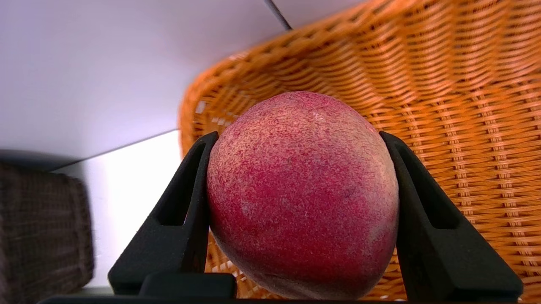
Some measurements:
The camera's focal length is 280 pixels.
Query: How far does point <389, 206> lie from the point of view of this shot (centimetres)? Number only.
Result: 8.8
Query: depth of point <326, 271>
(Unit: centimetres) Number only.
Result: 8.1
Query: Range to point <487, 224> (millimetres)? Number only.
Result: 176
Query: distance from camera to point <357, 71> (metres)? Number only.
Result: 0.185
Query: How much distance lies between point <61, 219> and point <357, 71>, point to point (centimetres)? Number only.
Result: 34.3
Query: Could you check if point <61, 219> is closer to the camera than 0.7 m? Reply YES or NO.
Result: YES
